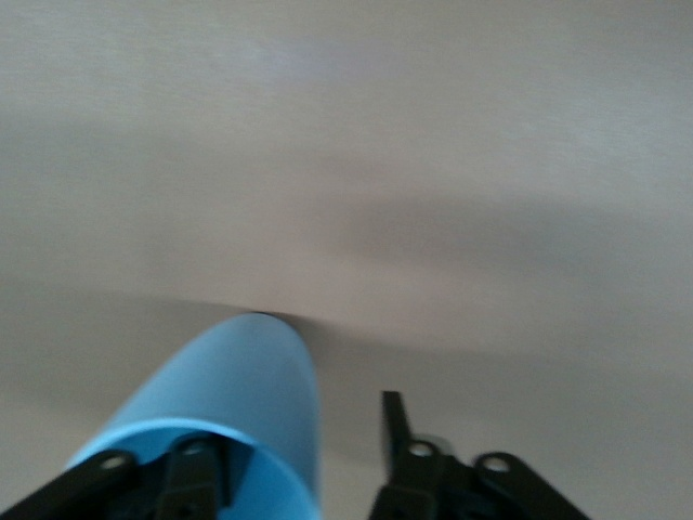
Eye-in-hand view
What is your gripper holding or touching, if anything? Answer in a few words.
A light blue cup-like object
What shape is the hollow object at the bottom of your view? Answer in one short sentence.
It is a rounded, tapering tube, like a cup, with an open end.
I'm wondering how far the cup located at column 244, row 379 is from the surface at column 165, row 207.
4.1 inches
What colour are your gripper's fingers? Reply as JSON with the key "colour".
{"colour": "black"}
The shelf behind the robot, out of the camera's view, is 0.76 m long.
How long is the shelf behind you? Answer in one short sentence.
The shelf behind me is 0.76 m long.
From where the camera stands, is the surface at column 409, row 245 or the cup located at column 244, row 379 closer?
The cup located at column 244, row 379
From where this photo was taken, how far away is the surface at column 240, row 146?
7.7 inches
